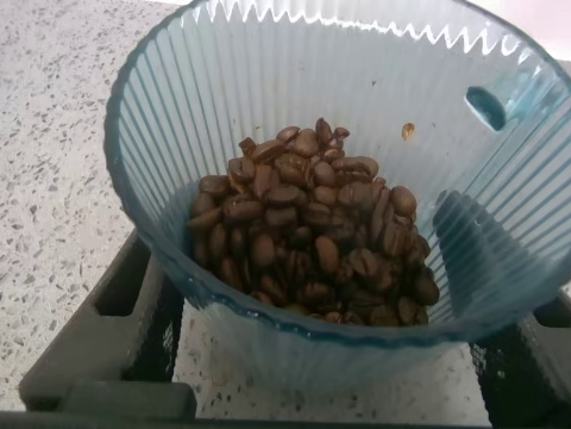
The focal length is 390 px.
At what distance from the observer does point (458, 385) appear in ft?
0.475

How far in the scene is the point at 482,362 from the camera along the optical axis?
3.65 inches

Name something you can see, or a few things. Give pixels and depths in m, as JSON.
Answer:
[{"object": "cup", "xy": [355, 179], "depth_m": 0.126}]

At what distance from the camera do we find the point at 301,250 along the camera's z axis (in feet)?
0.378

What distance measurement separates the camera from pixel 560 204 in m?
0.084

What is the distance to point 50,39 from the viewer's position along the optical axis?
246 mm

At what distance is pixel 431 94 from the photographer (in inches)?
4.71

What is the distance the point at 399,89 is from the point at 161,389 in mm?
109

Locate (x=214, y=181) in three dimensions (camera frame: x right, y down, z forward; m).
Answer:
(-0.022, -0.010, 0.121)

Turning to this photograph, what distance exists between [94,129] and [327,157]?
0.143m

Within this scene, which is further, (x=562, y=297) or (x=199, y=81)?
(x=199, y=81)

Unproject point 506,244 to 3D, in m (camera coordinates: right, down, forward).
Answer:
(0.056, 0.008, 0.098)

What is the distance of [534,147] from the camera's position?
96 millimetres

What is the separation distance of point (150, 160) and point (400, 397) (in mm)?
121

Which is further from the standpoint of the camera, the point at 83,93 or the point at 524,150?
the point at 83,93

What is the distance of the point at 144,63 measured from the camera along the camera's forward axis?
0.293ft

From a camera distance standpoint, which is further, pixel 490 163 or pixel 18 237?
pixel 18 237

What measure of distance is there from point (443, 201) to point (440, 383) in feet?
0.232
